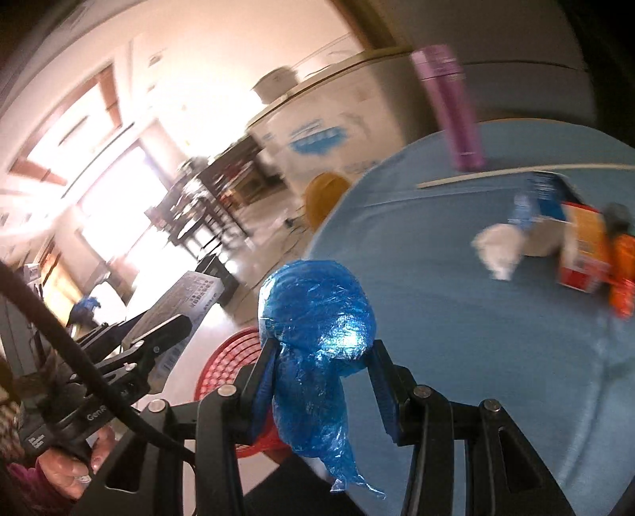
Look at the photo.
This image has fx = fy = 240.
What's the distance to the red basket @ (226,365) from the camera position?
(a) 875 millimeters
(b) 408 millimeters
b
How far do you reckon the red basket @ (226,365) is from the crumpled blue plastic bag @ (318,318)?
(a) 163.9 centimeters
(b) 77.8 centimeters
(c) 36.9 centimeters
c
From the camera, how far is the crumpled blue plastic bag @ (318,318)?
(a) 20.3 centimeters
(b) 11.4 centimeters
b
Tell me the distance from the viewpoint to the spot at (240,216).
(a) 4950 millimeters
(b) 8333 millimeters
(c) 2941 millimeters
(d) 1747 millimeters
c
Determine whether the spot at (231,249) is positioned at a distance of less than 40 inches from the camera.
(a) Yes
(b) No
b
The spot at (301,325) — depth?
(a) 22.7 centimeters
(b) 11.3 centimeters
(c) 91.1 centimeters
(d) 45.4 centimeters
b
